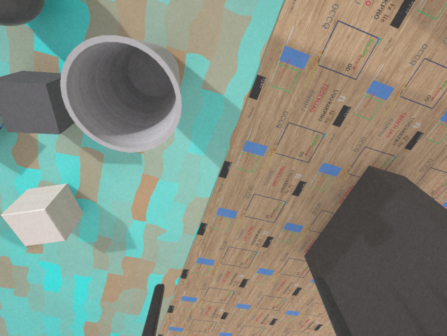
Work out how much the end effector should move sideways and vertically to point at the cube @ column 33, row 103. Round it.
Answer: 0.15 m to the left; 0.07 m up
Work out how much the end effector should move sideways and vertically to point at the cup. Round it.
Answer: 0.09 m to the left; 0.08 m up
The block @ column 44, row 215 is how far from the camera? Round it.
Answer: roughly 0.24 m
